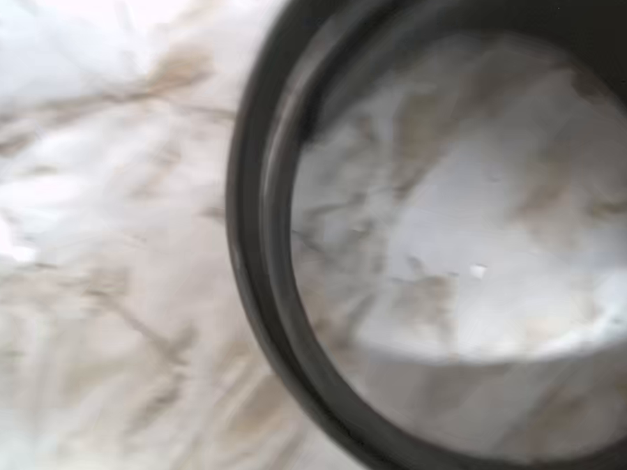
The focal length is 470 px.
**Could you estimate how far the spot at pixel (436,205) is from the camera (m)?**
0.14 meters.

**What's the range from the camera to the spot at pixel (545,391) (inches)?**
5 inches.

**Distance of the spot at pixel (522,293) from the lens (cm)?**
13 centimeters.

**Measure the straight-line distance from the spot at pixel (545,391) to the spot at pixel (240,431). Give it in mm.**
89 millimeters.

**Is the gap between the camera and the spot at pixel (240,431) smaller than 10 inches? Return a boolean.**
True

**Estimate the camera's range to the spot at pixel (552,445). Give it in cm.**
13 centimeters.

